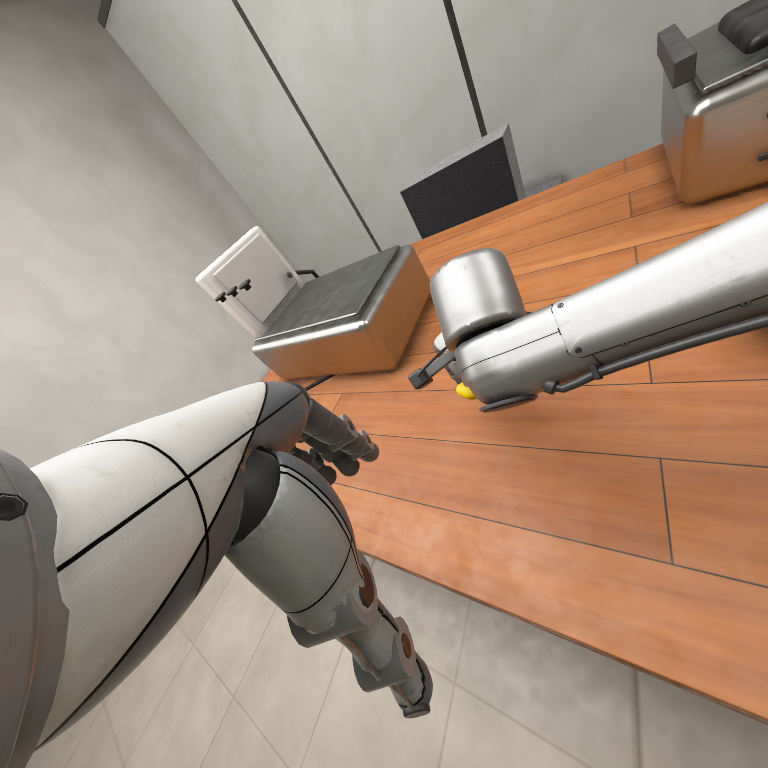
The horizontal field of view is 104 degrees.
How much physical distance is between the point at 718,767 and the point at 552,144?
2.27 m

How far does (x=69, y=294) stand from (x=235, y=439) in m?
3.19

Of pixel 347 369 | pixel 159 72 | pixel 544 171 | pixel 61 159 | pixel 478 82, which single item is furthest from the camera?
pixel 61 159

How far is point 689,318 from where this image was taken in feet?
0.56

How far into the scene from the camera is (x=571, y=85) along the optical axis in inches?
54.24

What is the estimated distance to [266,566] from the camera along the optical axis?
0.252 ft

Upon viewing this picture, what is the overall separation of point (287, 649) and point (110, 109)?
399.5 centimetres

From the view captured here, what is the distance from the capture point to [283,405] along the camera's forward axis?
0.11 m

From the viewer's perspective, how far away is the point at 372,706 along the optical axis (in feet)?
3.34

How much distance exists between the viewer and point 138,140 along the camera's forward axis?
8.438ft

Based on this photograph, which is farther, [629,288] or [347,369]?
[347,369]

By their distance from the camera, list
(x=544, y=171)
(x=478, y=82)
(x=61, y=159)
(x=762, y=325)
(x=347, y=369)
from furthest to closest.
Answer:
(x=61, y=159) > (x=544, y=171) > (x=478, y=82) > (x=347, y=369) > (x=762, y=325)

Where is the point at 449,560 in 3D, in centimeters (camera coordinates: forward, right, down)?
(45.5, 9.9, 26.8)

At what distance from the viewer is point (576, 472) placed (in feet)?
1.45

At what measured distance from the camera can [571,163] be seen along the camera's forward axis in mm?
1591

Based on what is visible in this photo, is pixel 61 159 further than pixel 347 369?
Yes

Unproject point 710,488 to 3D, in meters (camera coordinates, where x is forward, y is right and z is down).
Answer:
(0.357, 0.389, 0.124)

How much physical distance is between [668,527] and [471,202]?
141.7cm

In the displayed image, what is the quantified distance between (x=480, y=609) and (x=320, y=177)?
8.666ft

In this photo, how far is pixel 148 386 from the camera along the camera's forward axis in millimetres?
2553

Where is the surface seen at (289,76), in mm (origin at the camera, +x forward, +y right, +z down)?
(1746, -550, -1791)

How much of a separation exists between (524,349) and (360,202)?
2368 millimetres

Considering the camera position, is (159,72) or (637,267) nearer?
(637,267)
